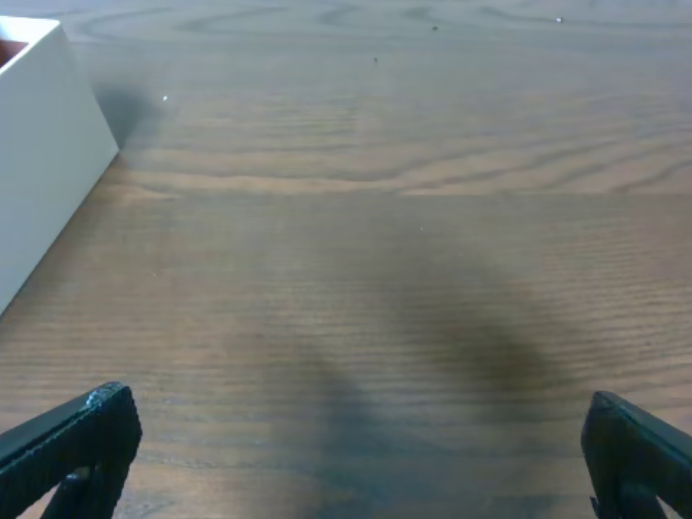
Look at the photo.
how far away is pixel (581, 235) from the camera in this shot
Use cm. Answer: Roughly 28.2 centimeters from the viewpoint.
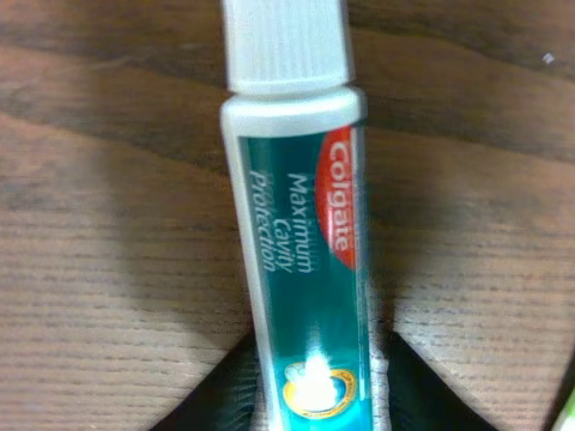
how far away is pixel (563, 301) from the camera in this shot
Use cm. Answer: Roughly 8.9 centimeters from the viewpoint.
